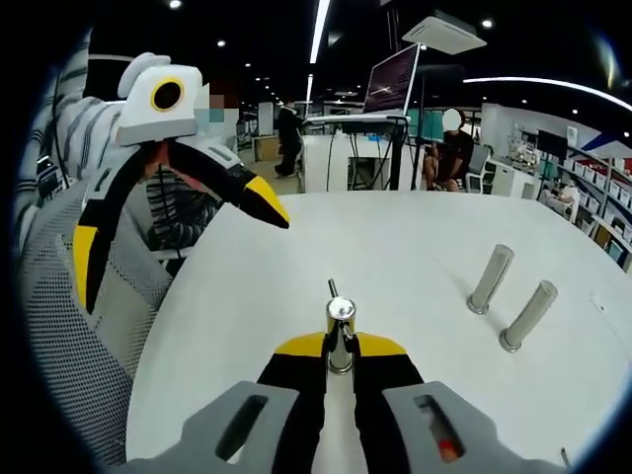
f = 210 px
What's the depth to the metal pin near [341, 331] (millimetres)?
I'd estimate 95 millimetres.
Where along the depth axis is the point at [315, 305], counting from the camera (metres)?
0.172 metres, roughly.
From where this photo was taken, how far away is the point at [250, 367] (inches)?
The depth is 4.6 inches.
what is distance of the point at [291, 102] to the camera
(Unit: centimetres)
411.2 centimetres from the camera.
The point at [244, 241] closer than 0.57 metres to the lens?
yes
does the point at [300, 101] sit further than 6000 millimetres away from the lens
no
